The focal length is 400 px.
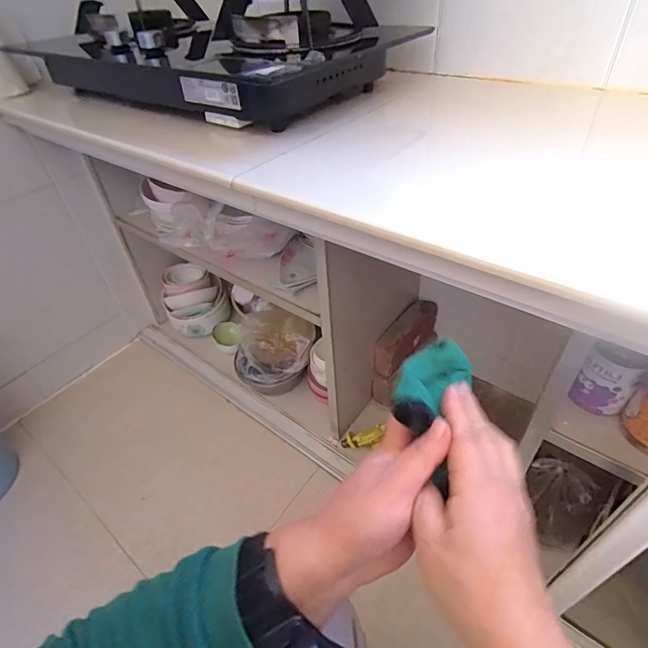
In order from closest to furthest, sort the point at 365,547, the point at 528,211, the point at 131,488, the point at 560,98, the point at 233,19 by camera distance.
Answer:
the point at 365,547
the point at 233,19
the point at 560,98
the point at 528,211
the point at 131,488

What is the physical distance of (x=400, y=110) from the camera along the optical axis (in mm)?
691

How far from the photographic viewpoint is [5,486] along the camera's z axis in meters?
0.961

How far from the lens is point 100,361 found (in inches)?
48.35

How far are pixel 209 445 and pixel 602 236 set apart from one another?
99.6 centimetres

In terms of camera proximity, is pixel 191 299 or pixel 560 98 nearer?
pixel 560 98

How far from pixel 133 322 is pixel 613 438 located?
122.5 cm

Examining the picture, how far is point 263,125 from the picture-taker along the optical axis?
0.574 meters

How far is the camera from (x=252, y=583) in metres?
0.262

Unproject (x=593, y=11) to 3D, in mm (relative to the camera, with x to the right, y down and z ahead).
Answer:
(402, -468, 565)

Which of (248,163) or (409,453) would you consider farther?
(248,163)

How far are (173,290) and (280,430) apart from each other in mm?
520

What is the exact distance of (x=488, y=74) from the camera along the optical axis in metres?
0.683

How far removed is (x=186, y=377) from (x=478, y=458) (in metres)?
1.056

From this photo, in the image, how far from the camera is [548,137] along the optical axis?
690 mm

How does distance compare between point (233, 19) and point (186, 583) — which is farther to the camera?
point (233, 19)

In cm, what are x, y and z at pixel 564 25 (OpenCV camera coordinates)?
(37.6, -46.7, 59.3)

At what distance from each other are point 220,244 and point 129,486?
0.656 meters

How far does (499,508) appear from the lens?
0.236m

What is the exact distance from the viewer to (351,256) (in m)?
0.916

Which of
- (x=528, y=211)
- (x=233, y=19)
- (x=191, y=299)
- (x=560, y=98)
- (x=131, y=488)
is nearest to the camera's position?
(x=233, y=19)

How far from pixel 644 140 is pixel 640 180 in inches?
2.57

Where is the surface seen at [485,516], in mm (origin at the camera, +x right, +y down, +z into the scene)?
(91, 107, 233)
